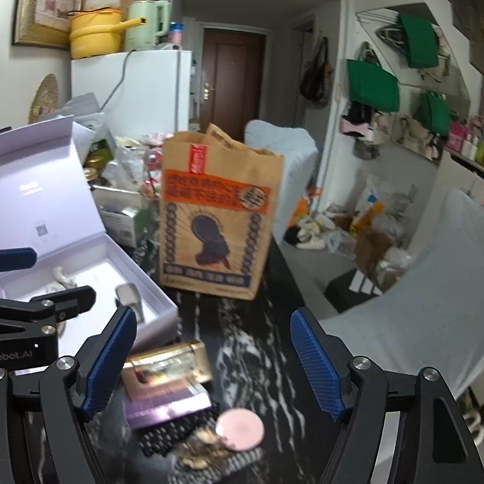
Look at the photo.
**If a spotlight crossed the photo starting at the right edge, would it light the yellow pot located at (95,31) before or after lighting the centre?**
After.

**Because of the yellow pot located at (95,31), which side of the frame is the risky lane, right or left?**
Left.

